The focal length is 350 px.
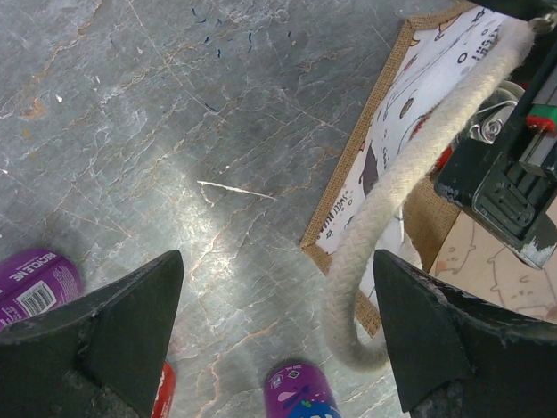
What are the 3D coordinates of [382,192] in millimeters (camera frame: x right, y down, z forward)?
(36, -6, 120)

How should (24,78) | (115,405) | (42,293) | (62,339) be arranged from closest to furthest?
1. (62,339)
2. (115,405)
3. (42,293)
4. (24,78)

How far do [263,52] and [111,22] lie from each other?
0.116 meters

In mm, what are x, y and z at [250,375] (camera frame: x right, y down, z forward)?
(-27, 162, 336)

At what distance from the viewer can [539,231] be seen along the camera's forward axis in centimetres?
15.0

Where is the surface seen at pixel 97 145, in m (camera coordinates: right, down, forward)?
(-0.145, -0.051, 0.278)

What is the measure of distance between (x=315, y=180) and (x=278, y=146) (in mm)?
44

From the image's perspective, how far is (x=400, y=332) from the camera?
114 mm

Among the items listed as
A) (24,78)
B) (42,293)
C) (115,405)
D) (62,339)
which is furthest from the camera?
(24,78)

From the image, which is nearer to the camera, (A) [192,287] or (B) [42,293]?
(B) [42,293]

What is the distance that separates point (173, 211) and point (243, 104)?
10.7cm

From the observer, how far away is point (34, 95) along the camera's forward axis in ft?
0.869

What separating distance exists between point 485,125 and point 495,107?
0.011 metres

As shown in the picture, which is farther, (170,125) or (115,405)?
(170,125)

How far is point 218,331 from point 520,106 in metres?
0.291

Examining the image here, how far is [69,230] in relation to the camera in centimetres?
28.8

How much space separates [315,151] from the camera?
11.82 inches

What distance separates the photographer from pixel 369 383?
0.355 m

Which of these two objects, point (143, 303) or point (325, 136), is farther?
point (325, 136)

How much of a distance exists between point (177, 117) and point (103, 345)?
228 mm

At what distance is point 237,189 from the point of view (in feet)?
0.979

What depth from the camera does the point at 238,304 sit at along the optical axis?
320 millimetres

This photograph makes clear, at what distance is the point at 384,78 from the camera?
291 mm
